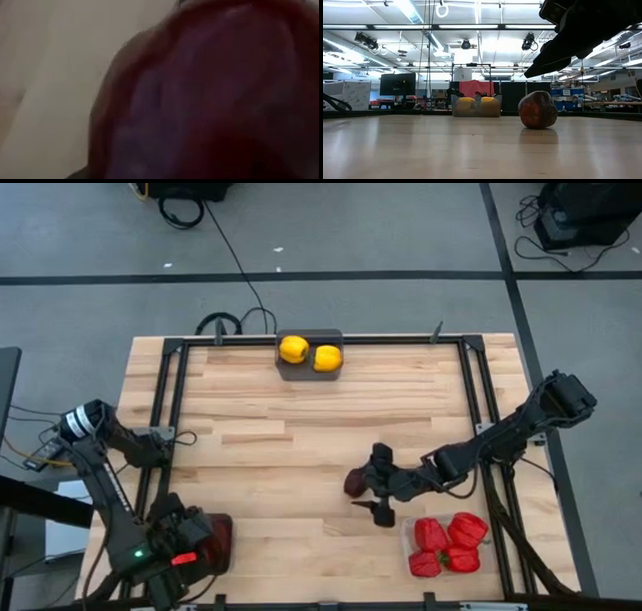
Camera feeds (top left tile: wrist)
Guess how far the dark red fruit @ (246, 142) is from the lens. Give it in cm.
It's about 6.2 centimetres away.

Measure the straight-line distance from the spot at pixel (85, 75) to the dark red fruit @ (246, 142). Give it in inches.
I'd say 7.7 inches.

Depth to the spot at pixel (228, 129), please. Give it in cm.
6.3 centimetres.

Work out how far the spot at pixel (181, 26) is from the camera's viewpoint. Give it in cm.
Looks like 7.1 centimetres.

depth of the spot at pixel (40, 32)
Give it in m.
Estimated at 0.253 metres.

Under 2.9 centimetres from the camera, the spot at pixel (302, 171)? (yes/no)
No.

